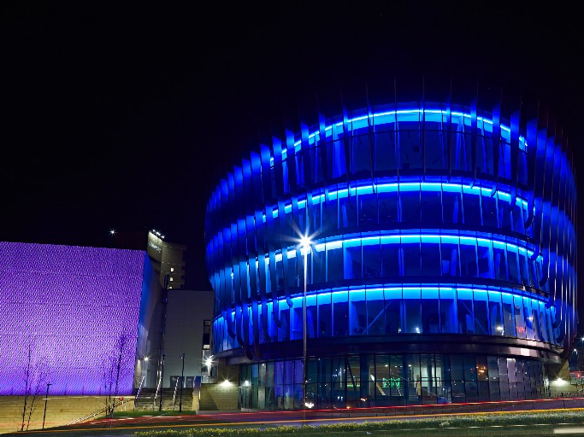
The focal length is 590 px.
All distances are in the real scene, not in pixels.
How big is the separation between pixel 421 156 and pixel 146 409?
3850 cm

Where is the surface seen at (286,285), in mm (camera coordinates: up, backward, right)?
(-5851, -51828, -475)

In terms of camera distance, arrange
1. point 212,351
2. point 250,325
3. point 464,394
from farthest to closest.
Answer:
point 212,351, point 250,325, point 464,394

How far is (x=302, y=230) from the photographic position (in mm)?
51979

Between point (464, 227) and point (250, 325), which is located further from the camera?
point (250, 325)

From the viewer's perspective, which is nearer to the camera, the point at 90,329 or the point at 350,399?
the point at 350,399

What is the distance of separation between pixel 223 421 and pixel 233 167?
3431 cm

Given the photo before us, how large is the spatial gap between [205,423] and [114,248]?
42635 mm

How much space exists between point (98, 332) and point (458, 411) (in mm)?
44808

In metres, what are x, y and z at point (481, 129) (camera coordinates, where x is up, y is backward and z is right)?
(7.70, -49.61, 16.33)

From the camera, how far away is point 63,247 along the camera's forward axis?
6655 cm

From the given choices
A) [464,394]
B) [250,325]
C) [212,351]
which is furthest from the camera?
[212,351]

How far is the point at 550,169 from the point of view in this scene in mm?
53584

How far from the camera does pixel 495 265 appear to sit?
156 feet

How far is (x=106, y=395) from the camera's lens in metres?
61.8

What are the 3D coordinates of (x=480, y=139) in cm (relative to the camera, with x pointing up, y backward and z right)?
(673, -4898, 1597)

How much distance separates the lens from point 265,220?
5530 cm

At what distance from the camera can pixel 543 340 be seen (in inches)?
1943

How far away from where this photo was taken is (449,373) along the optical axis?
44513 mm

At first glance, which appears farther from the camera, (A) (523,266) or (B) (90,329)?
(B) (90,329)

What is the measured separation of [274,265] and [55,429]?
90.5ft

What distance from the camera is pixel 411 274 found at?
46.8 metres

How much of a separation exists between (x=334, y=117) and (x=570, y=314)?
30.7 metres
